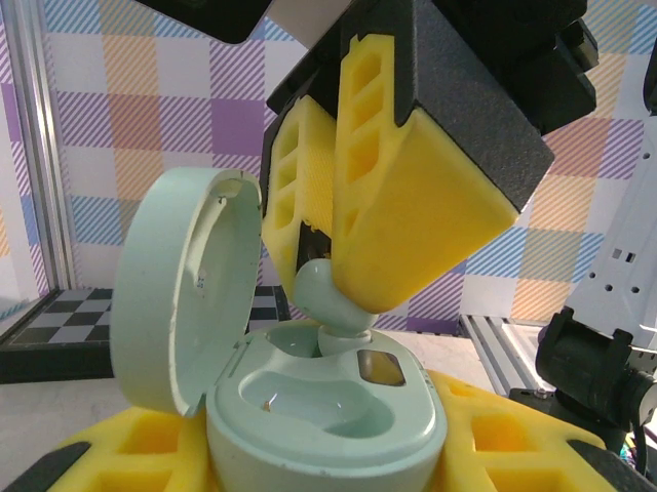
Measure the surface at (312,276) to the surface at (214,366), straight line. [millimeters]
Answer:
Approx. 27mm
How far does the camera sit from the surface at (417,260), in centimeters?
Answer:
Approx. 8.2cm
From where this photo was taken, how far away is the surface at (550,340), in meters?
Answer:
Approx. 0.368m
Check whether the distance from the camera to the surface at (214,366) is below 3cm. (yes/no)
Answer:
No
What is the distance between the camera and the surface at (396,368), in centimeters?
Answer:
Approx. 7.8cm
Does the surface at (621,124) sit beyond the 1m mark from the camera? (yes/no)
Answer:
No
